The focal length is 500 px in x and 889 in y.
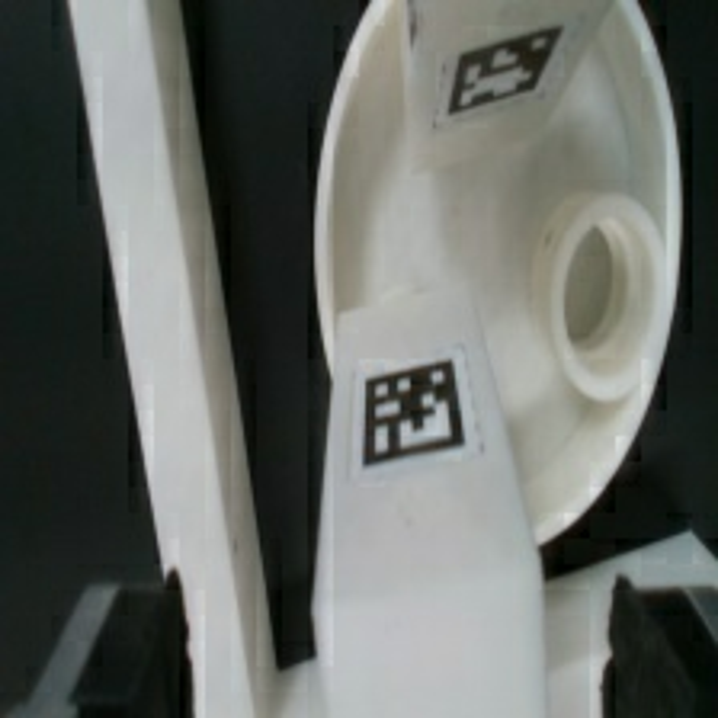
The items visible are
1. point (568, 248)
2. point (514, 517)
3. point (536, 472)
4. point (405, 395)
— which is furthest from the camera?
point (536, 472)

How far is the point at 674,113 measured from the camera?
6.56 inches

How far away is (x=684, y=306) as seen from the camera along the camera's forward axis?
0.569 ft

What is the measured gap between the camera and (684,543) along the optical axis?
0.580ft

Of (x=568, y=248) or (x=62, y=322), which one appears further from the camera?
(x=62, y=322)

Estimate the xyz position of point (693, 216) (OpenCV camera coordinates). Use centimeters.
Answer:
(11.0, -2.6, 17.0)

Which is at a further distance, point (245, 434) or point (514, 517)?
point (245, 434)

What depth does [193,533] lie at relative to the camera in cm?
15.1

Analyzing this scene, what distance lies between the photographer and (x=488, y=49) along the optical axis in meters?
0.095

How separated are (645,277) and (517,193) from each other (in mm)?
40

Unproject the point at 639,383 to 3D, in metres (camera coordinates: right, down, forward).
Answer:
(0.076, 0.005, 0.140)

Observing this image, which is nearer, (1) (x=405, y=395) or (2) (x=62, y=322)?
(1) (x=405, y=395)

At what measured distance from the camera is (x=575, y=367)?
14.2 centimetres

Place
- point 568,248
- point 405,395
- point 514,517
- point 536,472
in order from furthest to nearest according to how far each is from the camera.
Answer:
point 536,472, point 568,248, point 405,395, point 514,517

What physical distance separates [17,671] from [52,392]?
0.211 feet

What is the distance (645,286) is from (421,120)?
0.240 feet

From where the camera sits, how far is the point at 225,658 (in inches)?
6.11

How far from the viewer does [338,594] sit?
76mm

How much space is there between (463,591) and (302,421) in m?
0.112

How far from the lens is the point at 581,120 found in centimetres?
15.8

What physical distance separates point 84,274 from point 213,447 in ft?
0.211

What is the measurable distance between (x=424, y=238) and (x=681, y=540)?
10.9 cm

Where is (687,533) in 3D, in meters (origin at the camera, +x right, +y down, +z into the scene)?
(0.114, 0.036, 0.179)
